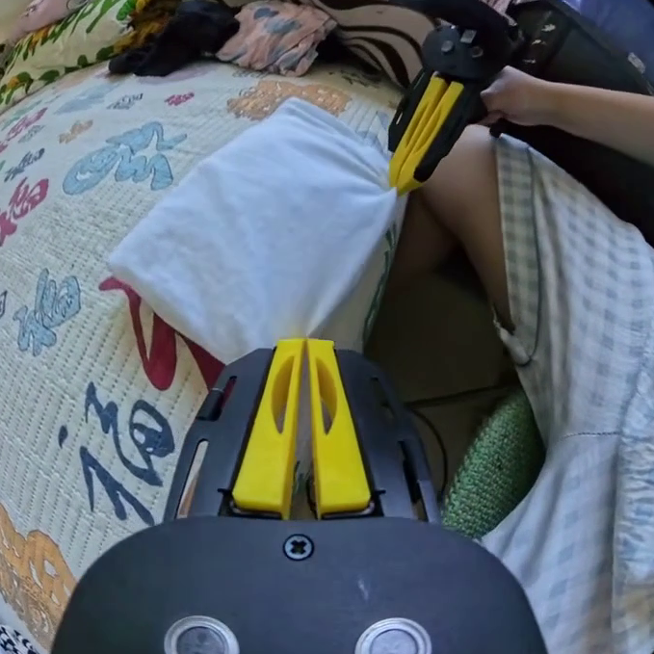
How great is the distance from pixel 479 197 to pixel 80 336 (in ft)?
1.820

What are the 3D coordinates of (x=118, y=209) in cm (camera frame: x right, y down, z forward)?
(-27.3, -16.0, 27.4)

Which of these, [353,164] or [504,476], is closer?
[504,476]

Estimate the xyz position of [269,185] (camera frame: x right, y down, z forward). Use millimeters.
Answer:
(-59, -150, 261)

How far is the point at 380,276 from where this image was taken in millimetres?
387

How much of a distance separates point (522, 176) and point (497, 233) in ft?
0.299

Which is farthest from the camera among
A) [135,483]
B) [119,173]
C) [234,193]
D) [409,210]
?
[409,210]

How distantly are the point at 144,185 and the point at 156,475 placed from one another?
36.4 centimetres

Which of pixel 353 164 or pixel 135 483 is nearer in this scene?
pixel 135 483

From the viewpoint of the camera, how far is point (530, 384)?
289 mm

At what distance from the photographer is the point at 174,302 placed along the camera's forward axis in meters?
0.222

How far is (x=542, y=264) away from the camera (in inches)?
10.49

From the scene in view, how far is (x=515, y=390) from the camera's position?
310 millimetres

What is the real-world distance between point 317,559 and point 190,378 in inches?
8.94

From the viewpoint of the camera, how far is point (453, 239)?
1.619ft

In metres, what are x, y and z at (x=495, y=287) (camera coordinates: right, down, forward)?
(0.255, -0.060, 0.365)

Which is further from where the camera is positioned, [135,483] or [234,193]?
[234,193]

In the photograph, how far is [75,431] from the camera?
186 mm

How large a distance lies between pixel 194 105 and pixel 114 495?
63.6 cm

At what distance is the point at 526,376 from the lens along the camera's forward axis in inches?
11.71

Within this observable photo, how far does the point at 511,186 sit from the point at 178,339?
1.489ft

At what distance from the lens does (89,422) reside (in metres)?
0.194

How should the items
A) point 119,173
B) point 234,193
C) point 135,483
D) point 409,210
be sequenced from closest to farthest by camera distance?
point 135,483 → point 234,193 → point 119,173 → point 409,210
